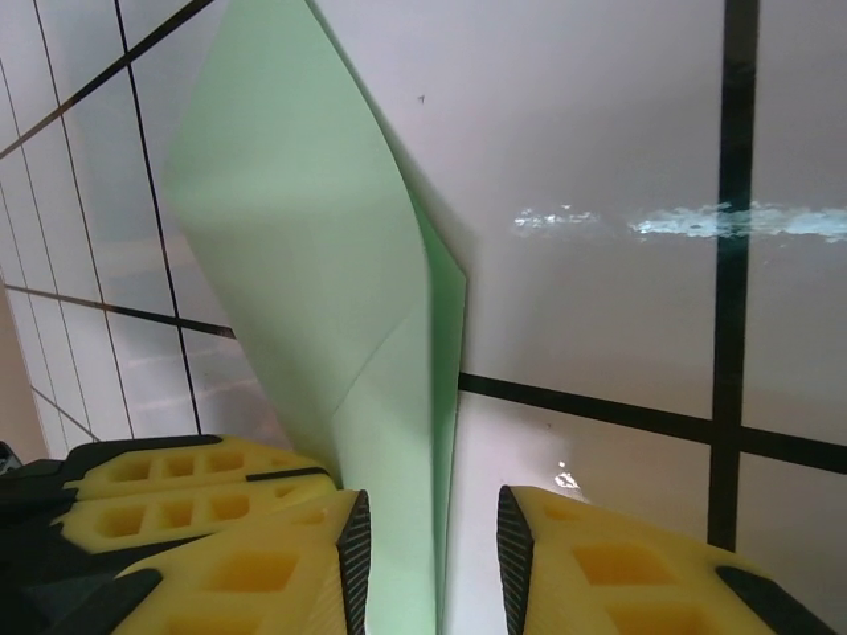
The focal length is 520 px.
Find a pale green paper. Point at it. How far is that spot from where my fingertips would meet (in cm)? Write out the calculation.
Where the fingertips would meet: at (434, 515), depth ≈ 9.3 cm
Pale green paper: at (334, 277), depth ≈ 13.4 cm
Forward = object depth - fingertip depth = 13.4 - 9.3 = 4.1 cm
Right of the fingertips ≈ -2.5 cm
Down from the fingertips ≈ -4.6 cm
Straight-line distance = √(forward² + right² + down²) = √(4.1² + (-2.5)² + (-4.6)²) = 6.6 cm
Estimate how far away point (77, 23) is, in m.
0.218
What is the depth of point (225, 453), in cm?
15.1
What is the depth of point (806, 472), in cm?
7.1
